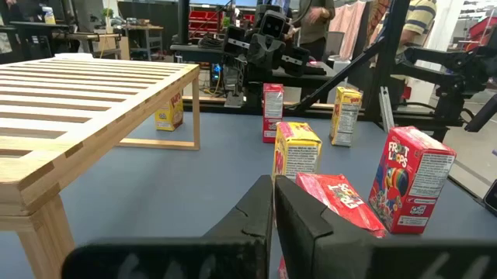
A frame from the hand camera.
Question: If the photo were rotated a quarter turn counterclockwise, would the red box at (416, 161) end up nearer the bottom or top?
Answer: Top

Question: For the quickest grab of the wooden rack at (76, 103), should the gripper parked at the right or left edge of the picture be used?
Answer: Left

